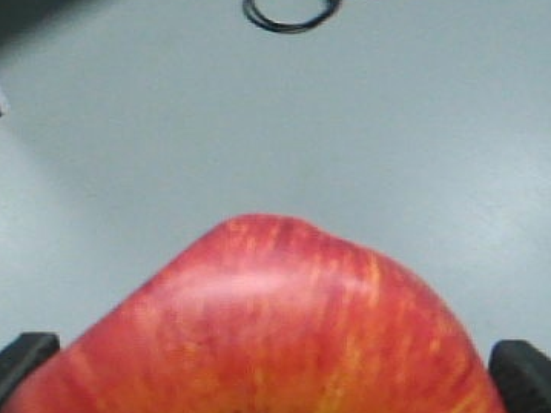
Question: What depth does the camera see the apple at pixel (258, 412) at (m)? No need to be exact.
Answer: 0.09 metres

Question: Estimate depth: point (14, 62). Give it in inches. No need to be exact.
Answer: 58 inches

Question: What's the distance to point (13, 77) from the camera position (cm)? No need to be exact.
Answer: 144 centimetres

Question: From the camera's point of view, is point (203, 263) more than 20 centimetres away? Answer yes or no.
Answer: No

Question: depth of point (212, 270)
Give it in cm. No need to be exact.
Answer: 10 centimetres

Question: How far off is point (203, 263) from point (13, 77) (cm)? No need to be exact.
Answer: 145 centimetres

